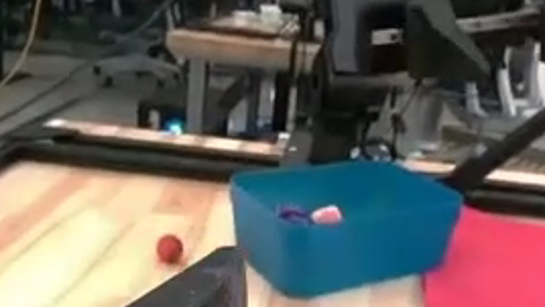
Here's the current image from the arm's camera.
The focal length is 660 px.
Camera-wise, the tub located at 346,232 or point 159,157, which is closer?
The tub located at 346,232, I think.
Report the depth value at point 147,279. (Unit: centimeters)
I'd estimate 54.3 cm.
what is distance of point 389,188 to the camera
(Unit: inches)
I'd estimate 26.0 in.
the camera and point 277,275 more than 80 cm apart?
No
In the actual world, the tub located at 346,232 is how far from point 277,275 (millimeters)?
66 mm or so.
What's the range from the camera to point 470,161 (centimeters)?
74.9 cm, roughly.
